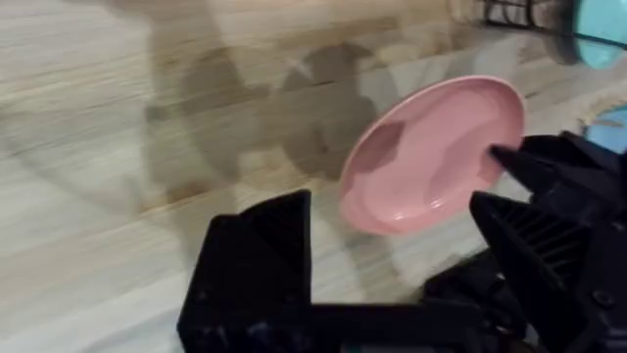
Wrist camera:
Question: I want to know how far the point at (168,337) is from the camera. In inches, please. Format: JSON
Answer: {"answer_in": 18.0}

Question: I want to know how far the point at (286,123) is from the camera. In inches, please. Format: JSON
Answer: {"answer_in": 17.3}

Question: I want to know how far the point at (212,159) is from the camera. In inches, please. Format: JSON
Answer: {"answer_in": 16.3}

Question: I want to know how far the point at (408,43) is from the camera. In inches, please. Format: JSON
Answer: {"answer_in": 19.0}

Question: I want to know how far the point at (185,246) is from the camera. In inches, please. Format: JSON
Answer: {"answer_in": 17.0}

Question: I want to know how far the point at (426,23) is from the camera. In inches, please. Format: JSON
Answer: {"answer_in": 19.1}

